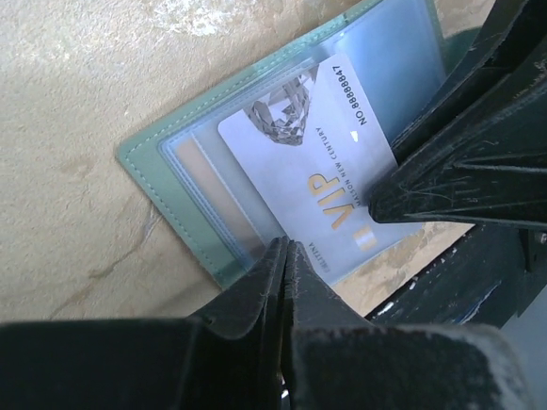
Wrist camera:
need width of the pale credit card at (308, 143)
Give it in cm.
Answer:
About 5.3 cm.
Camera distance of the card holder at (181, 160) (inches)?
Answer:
About 5.4 in.
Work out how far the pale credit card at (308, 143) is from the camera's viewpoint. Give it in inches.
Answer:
About 5.4 in.
